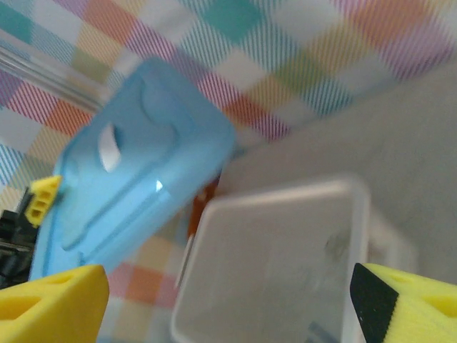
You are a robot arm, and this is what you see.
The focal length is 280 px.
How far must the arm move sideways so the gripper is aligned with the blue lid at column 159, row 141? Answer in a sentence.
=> For the fingers to line up with the blue lid, the hand should shift 6.3 cm to the left.
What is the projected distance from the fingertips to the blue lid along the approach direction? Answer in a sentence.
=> Along where the gripper points, the separation between its tips and the blue lid is 17.9 cm.
